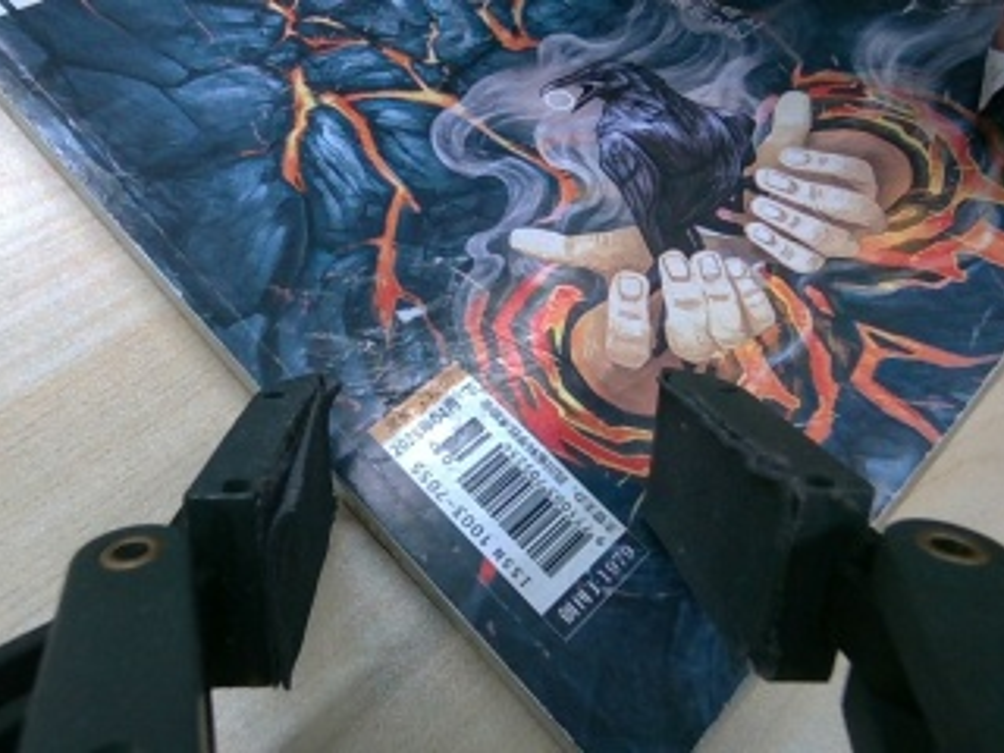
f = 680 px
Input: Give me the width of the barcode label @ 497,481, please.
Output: 0.6 inches
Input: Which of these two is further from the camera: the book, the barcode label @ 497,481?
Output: the book
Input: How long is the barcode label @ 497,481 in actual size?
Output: 1.5 inches
